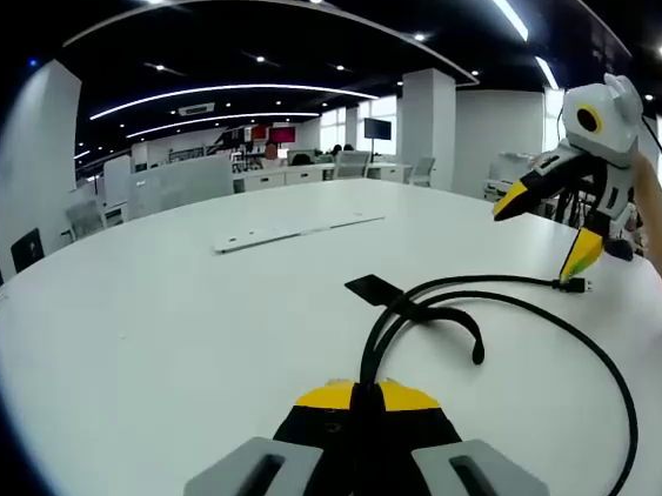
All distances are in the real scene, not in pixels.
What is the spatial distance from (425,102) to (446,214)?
13.448ft

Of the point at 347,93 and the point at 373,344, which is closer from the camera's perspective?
the point at 373,344

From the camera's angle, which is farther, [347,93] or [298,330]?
[347,93]

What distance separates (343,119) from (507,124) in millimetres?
4039

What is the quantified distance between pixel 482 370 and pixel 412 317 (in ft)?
0.213

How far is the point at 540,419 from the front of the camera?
7.2 centimetres

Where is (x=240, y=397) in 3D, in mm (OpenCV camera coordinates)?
(-53, 81, 113)

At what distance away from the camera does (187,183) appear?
819 mm

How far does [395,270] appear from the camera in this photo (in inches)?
9.77

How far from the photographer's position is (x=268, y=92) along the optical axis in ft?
16.419

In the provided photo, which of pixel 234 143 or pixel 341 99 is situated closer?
pixel 234 143

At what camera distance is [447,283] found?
217 mm

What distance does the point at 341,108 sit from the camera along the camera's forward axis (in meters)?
6.029

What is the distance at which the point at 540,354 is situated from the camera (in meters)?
0.115

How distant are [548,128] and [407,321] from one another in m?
5.030

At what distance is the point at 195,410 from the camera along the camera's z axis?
101 mm

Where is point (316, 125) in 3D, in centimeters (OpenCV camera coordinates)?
(-45.5, -333.7, 620.1)

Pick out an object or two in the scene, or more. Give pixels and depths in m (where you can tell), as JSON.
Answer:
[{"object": "flat black Velcro strap", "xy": [375, 287], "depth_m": 0.221}, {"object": "white table", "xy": [144, 327]}, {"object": "black charging cable", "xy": [608, 367]}, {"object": "long white strip", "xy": [296, 233], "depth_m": 0.375}]
